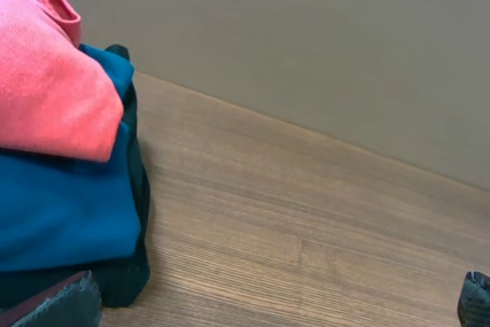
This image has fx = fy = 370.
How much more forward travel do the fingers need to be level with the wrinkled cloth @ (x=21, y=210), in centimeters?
8.3
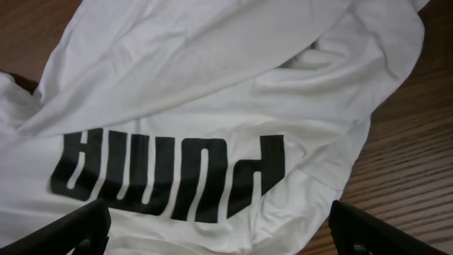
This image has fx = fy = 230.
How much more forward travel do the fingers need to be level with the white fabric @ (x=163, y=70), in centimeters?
16.6
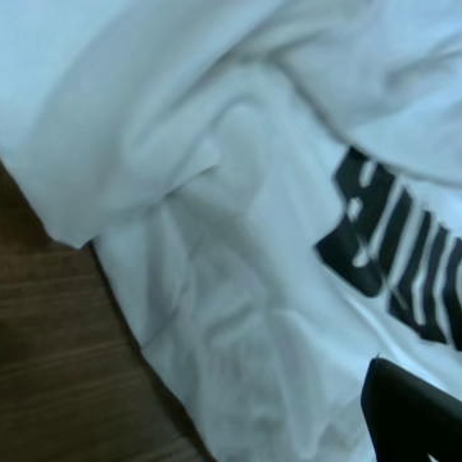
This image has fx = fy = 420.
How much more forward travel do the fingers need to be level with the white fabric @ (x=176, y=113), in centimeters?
9.1
